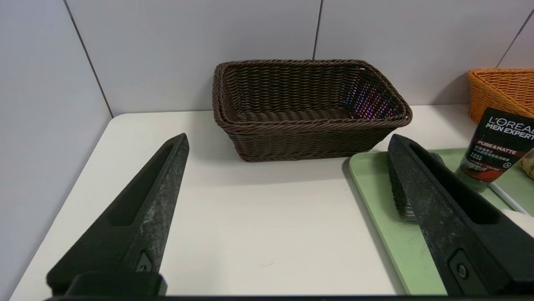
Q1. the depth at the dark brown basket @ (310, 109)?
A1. Along the camera's viewing axis, the dark brown basket @ (310, 109) is 0.556 metres out.

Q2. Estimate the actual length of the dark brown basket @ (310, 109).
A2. The real-world length of the dark brown basket @ (310, 109) comes to approximately 0.292 metres.

